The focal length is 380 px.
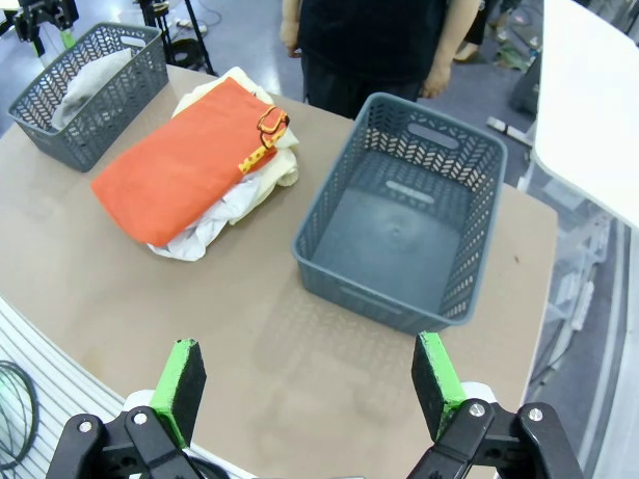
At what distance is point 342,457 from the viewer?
435mm

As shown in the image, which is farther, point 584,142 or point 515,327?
point 584,142

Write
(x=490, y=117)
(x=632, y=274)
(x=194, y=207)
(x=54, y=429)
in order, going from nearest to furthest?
1. (x=194, y=207)
2. (x=54, y=429)
3. (x=632, y=274)
4. (x=490, y=117)

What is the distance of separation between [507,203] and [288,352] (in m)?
0.452

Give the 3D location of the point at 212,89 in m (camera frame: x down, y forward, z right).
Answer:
(-0.244, 0.567, -0.174)

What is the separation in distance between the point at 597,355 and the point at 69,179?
6.603 feet

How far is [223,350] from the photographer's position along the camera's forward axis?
49.1 cm

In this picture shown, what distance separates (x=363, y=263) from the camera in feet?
1.807

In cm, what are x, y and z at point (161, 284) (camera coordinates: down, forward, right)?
(6.6, 52.8, -23.5)

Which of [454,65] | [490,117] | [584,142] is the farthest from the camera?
[454,65]

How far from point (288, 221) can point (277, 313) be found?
0.473 ft

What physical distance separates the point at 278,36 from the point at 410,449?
2365 millimetres

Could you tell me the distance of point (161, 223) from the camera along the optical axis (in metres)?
0.473

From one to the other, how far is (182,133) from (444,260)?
1.443ft

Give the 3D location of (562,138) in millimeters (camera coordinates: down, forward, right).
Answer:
(-231, 710, 548)

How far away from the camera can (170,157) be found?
0.507 m

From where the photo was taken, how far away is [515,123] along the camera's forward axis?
1946 mm

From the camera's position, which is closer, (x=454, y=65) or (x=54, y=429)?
(x=54, y=429)

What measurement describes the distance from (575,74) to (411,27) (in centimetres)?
55.3

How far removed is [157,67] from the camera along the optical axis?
25.90 inches

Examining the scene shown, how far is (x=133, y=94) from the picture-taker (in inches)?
24.90

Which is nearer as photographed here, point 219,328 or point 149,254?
point 219,328

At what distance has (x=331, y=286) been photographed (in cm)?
46.1
